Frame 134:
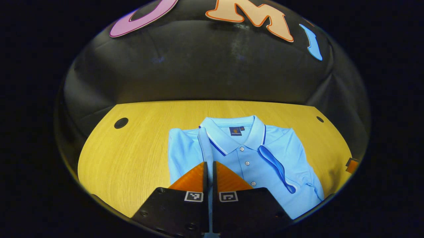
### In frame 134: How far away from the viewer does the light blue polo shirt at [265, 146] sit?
0.177 m.

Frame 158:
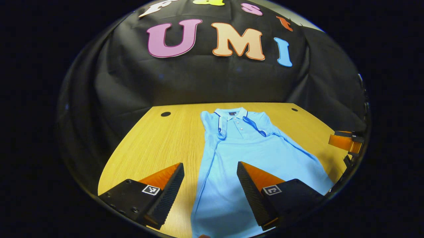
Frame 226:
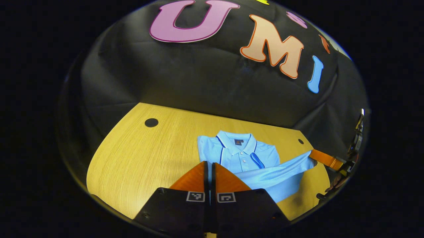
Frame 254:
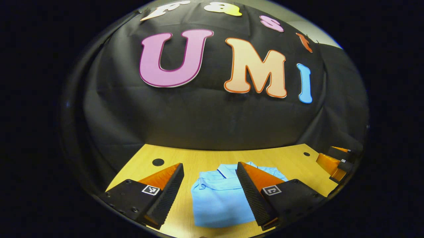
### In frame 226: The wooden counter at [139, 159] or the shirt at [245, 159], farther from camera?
The shirt.

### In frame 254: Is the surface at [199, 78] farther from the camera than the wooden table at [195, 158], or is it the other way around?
The wooden table at [195, 158].

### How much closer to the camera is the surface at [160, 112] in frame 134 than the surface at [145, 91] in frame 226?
0.076 m.

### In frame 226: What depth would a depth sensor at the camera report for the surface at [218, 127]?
0.415 m.

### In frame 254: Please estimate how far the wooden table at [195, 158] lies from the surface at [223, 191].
0.205 m.

